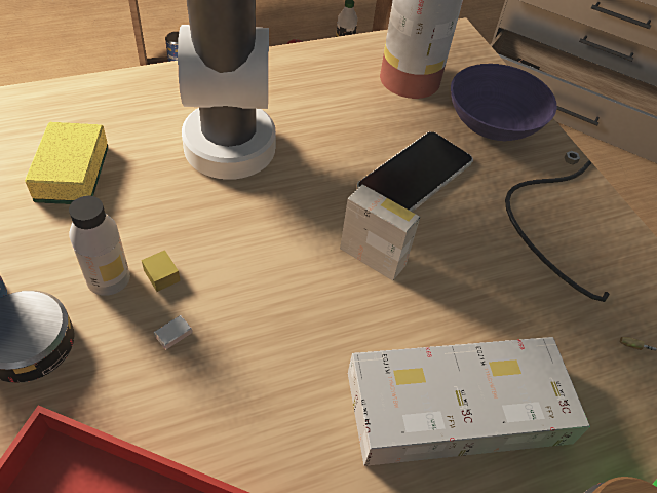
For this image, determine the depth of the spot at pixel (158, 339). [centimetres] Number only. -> 61.5
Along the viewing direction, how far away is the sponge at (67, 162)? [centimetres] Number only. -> 71.0
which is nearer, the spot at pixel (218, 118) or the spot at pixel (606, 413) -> spot at pixel (606, 413)
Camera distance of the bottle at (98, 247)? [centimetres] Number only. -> 58.9
